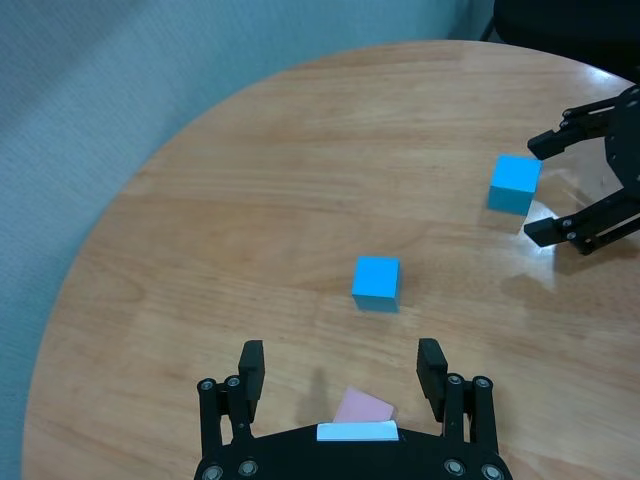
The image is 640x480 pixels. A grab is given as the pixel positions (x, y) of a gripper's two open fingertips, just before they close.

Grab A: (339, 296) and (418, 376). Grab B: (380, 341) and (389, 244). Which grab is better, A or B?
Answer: B

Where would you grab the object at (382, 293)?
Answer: [[345, 287], [416, 292]]

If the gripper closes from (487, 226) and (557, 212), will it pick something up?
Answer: No

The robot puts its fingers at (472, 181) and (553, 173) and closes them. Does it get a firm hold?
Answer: Yes

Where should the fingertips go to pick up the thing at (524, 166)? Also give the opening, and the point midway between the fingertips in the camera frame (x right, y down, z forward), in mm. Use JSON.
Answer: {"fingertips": [[476, 185], [549, 198]], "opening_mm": 53, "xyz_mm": [153, -41, 304]}

